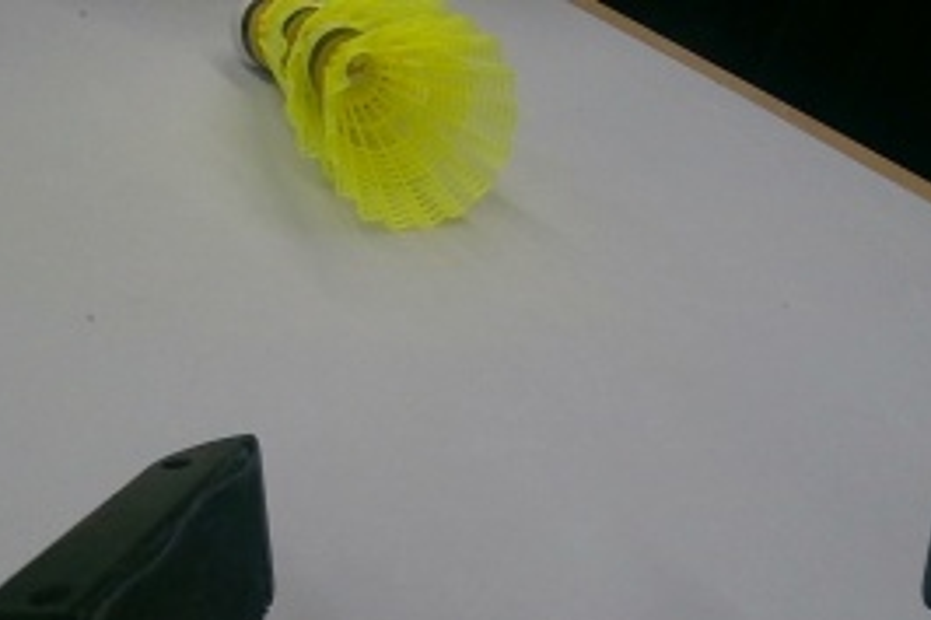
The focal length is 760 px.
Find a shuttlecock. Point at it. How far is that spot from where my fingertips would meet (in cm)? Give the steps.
Where the fingertips would meet: pixel (590, 464), depth ≈ 11.2 cm
Shuttlecock: pixel (390, 71), depth ≈ 24.2 cm
Ahead = object depth − fingertip depth = 24.2 − 11.2 = 13.0 cm
Right of the fingertips ≈ -5.4 cm
Down from the fingertips ≈ -11.8 cm
Straight-line distance = √(ahead² + right² + down²) = √(13.0² + (-5.4)² + (-11.8)²) = 18.4 cm
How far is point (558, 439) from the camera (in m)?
0.193
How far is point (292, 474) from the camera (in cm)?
16.4
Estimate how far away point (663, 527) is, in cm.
18.0
